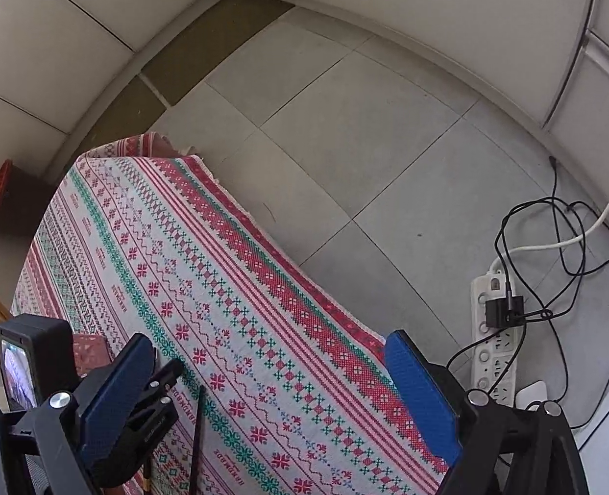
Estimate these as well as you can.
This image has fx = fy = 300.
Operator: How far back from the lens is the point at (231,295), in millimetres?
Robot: 243
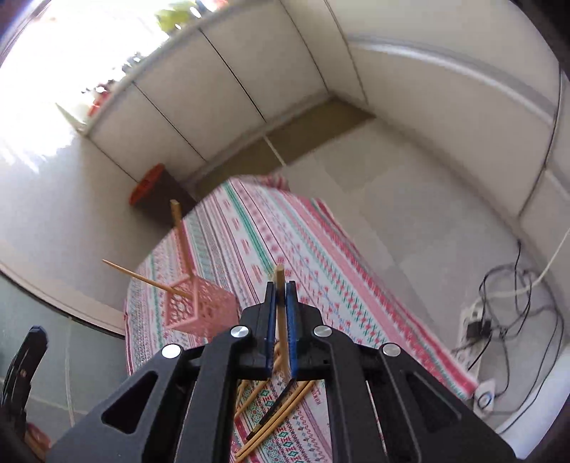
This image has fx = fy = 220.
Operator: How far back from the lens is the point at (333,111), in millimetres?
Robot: 1013
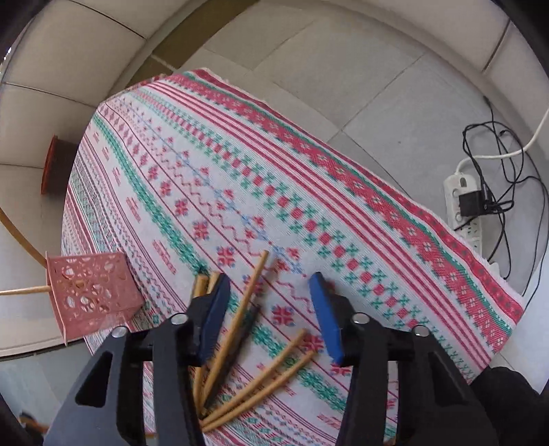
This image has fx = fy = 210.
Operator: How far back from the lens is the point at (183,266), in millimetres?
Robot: 164
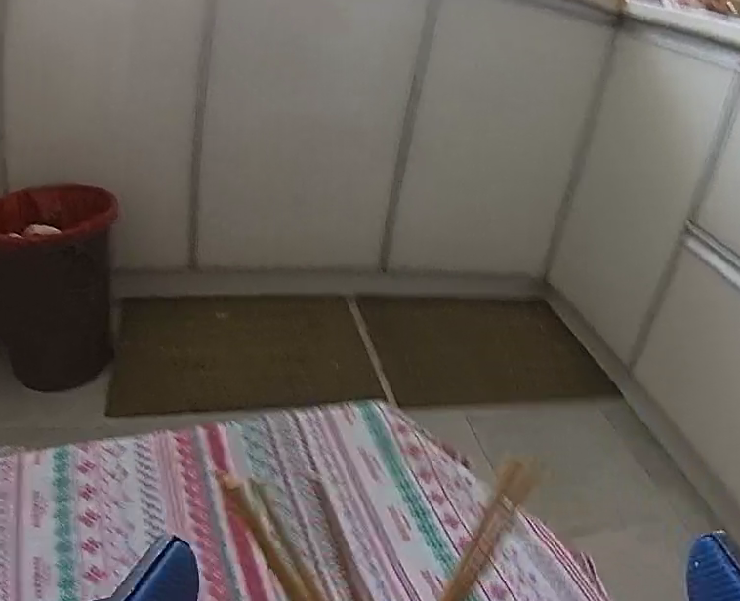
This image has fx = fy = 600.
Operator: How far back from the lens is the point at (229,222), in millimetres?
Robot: 1178
